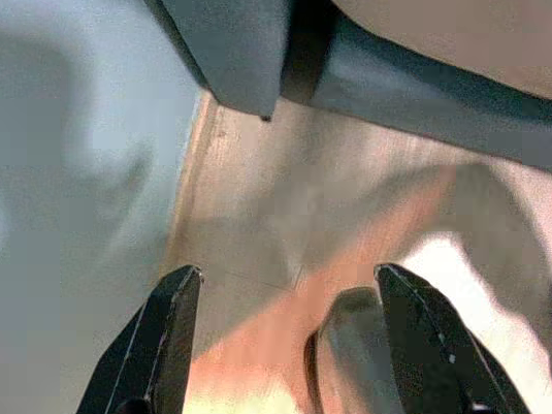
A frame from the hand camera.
Looking through the camera, the surface at [125, 385] is about 0.069 metres away.
The surface at [218, 314] is at a depth of 0.646 metres.
Comparing the surface at [183, 151] and the surface at [545, 10], the more distant object is the surface at [183, 151].
Between the surface at [283, 402] and the surface at [428, 248], the distance is 0.327 metres.
The surface at [283, 402] lies at roughly 0.645 metres from the camera.
Looking through the camera, the surface at [428, 248] is about 0.649 metres away.
The camera sees the surface at [550, 320] at a depth of 0.650 metres.
